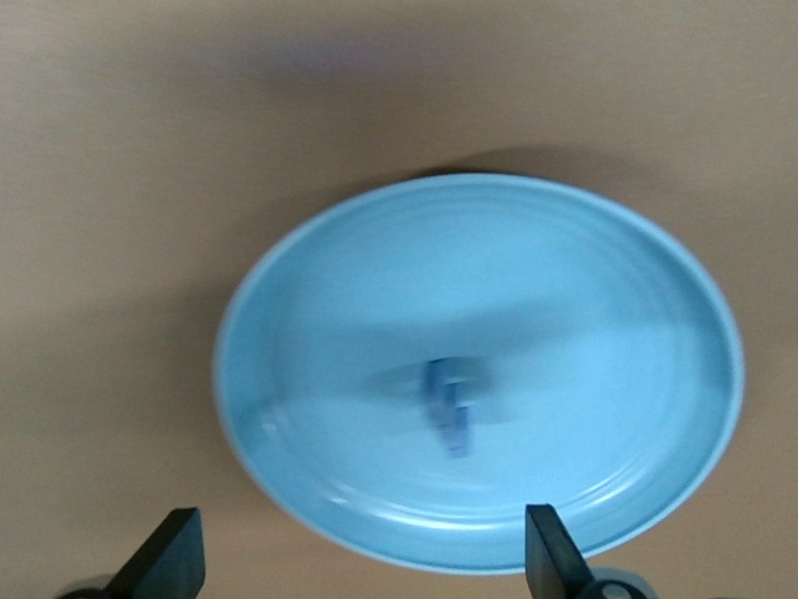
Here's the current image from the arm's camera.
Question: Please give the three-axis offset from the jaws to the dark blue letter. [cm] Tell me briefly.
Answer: Go 3.1 cm right, 1.6 cm up and 6.7 cm forward.

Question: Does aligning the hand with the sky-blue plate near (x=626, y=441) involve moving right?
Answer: yep

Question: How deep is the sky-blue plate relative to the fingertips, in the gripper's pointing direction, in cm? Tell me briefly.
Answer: Roughly 6.6 cm ahead of the tips.

